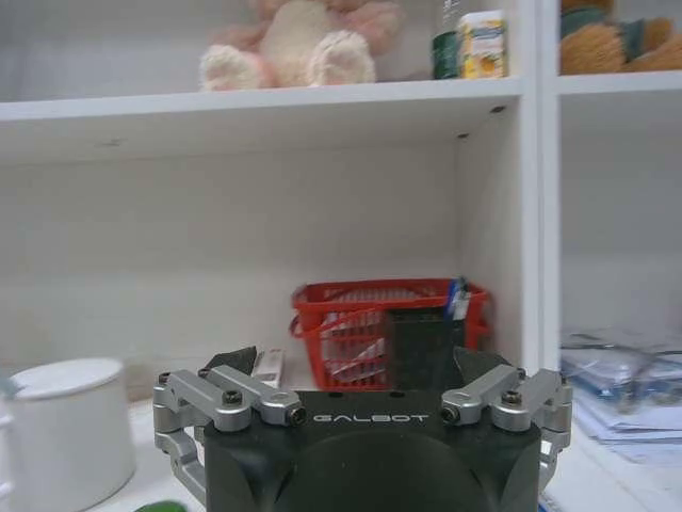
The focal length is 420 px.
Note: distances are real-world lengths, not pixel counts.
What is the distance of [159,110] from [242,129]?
107 millimetres

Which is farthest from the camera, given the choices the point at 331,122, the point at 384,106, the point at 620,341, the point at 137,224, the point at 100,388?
the point at 137,224

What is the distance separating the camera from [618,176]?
2.103ft

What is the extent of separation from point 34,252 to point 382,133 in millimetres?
577

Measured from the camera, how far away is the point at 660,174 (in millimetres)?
640

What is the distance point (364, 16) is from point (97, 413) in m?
0.50

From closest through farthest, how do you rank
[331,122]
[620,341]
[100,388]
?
[100,388], [331,122], [620,341]

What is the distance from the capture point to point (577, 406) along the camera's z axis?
1.362 feet

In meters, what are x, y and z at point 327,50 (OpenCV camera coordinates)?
(-0.010, -0.212, 0.422)

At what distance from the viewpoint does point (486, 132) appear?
50.9 centimetres

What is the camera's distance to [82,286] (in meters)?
0.67

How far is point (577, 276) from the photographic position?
0.66m

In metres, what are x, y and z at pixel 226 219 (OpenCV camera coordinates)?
(-0.174, -0.063, 0.654)

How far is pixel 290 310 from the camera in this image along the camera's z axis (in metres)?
0.67

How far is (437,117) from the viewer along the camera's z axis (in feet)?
1.59

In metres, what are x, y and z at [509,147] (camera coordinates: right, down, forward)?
(0.185, -0.119, 0.444)

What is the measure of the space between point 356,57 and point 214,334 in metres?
0.46

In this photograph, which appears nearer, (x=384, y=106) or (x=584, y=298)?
(x=384, y=106)

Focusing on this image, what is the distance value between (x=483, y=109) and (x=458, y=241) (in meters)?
0.24

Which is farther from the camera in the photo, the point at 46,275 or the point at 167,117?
the point at 46,275

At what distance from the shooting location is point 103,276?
66.4cm

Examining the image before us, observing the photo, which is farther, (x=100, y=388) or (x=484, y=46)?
(x=484, y=46)

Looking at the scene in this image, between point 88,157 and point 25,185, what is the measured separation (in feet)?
0.44
